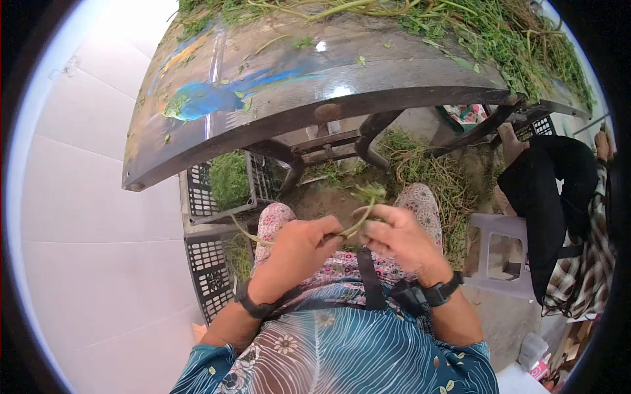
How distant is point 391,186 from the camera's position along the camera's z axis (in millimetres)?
884

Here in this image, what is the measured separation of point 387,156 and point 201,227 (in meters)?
1.109

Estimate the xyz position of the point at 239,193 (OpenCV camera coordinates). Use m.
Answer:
(-0.323, -0.042, 0.827)

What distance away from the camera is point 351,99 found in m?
0.188

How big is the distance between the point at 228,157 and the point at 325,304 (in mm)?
832

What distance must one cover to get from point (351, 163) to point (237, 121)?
786 mm

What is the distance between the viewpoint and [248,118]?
0.634 feet

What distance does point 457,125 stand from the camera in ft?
3.032

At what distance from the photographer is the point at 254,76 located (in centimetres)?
20.1

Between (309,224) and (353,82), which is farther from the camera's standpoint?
(309,224)

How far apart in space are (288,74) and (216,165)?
0.843 m

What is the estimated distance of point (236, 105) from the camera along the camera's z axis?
199mm

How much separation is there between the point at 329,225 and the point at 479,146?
108.5 centimetres

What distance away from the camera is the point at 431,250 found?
8.54 inches

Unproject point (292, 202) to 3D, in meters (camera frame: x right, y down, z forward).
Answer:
(-0.103, -0.006, 0.950)

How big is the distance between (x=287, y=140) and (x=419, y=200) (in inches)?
29.85

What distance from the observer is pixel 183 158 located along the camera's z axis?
22.8cm

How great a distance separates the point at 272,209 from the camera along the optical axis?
552mm

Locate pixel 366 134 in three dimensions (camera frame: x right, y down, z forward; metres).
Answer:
(0.128, -0.168, 0.466)
